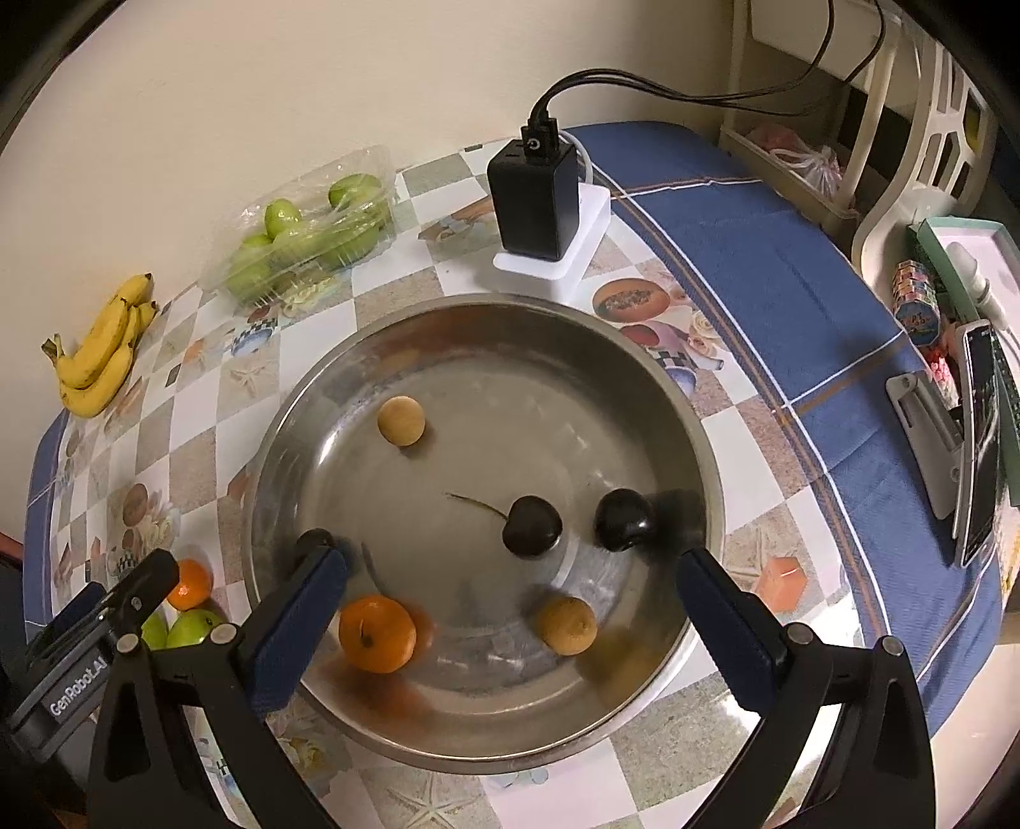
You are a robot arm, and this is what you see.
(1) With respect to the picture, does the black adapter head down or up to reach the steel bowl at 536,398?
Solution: down
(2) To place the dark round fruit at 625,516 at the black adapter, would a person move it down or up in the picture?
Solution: up
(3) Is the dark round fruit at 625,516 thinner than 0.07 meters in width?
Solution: yes
